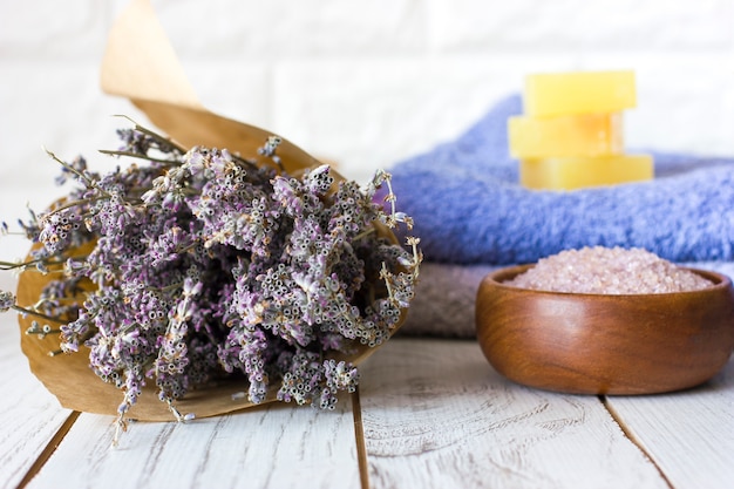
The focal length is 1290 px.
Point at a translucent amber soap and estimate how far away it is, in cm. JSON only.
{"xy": [584, 171], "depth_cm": 73.3}
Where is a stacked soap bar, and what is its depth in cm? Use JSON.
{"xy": [576, 131], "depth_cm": 74.0}
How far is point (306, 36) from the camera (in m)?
0.898
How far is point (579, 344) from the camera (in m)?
0.566
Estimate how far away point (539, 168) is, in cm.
74.7
